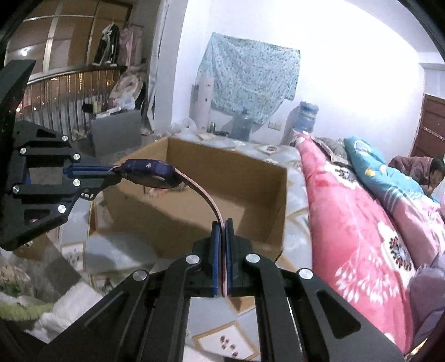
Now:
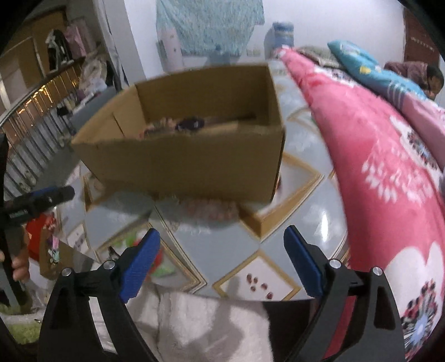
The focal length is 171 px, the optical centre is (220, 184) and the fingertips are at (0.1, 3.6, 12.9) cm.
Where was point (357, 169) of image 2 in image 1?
[331, 273]
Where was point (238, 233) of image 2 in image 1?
[222, 304]
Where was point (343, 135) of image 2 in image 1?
[329, 240]
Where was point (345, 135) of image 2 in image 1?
[331, 241]
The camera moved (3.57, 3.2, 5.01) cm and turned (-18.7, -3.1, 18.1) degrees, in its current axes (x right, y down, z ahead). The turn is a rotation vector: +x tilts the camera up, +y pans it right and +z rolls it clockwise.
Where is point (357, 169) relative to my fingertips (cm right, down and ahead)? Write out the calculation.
Match in image 1: (331, 273)
Lens distortion: too large to triangulate
Depth by eye ≈ 19.0 cm
Right of the camera ≈ 19.9 cm
Down from the camera ≈ -2.2 cm
From the fingertips = (right, down, depth) − fingertips = (19.9, -2.2, 19.0) − (0.1, 3.6, 12.9) = (19.8, -5.8, 6.1) cm
Between the fingers? no
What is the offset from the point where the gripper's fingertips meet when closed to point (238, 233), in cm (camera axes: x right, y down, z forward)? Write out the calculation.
Match in image 1: (222, 304)
Lens distortion: too large to triangulate
Depth by eye ≈ 18.9 cm
Right of the camera ≈ 2.0 cm
Down from the camera ≈ 5.7 cm
From the fingertips = (right, down, depth) − fingertips = (2.0, 5.7, 18.9) − (0.1, 3.6, 12.9) = (1.9, 2.1, 6.0) cm
Between the fingers? no
